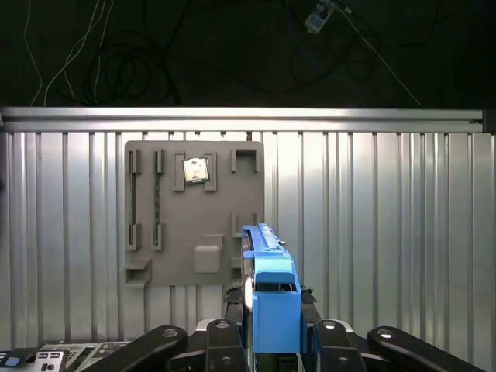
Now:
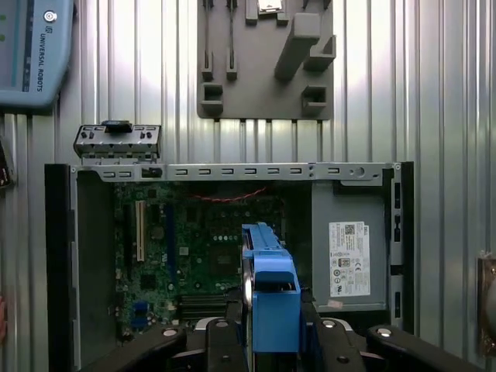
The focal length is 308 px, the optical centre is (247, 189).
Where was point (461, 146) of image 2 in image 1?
[395, 304]
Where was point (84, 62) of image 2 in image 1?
[12, 231]
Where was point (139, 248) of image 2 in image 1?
out of view
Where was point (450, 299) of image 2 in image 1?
out of view
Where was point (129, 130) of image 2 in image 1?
[31, 361]
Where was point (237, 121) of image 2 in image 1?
[166, 287]
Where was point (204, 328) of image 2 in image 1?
on the gripper
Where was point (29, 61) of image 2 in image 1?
out of view
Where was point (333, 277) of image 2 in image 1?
out of view
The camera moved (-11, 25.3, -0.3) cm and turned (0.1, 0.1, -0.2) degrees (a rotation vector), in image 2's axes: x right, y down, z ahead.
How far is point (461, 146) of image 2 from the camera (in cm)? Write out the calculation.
In image 1: (395, 304)
Lens distortion: small
With the camera's turn undone = (395, 304) rotated by (-0.1, -0.1, 0.2) degrees = (394, 305)
Shift in y = 305 - 146 = 159 px
Pixels from centre = 305 - 189 = 116 px
Depth = (focal length * move down - pixels from centre * move ahead) / shift = (308 * 25.3 - 116 * (-0.3)) / 159 = (7792.4 - (-34.8)) / 159 = 7827.2 / 159 = 49.2 cm
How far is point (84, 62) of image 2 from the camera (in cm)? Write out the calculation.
In image 1: (12, 231)
Lens distortion: small
With the camera's turn undone = (12, 231) rotated by (-0.1, -0.1, 0.2) degrees = (11, 231)
Shift in y = 231 - 62 = 169 px
Pixels from centre = 231 - 189 = 42 px
Depth = (focal length * move down - pixels from centre * move ahead) / shift = (308 * 25.3 - 42 * (-0.3)) / 169 = (7792.4 - (-12.6)) / 169 = 7805 / 169 = 46.2 cm
